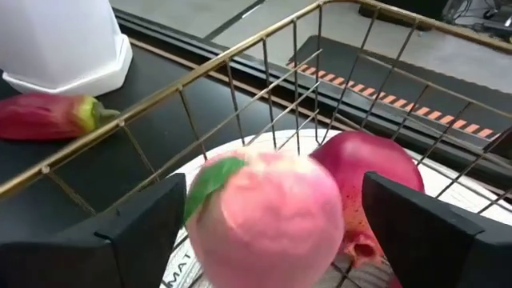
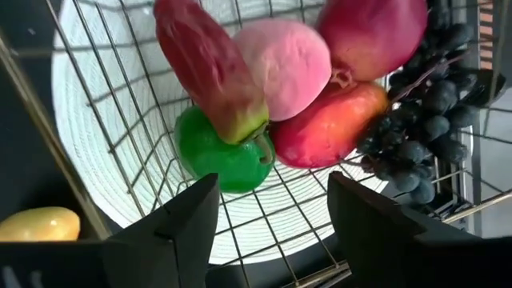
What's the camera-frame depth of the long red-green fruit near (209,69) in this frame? 15.3 cm
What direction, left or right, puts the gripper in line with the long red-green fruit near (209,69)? left
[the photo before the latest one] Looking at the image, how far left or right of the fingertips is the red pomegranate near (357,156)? right 5.0 cm
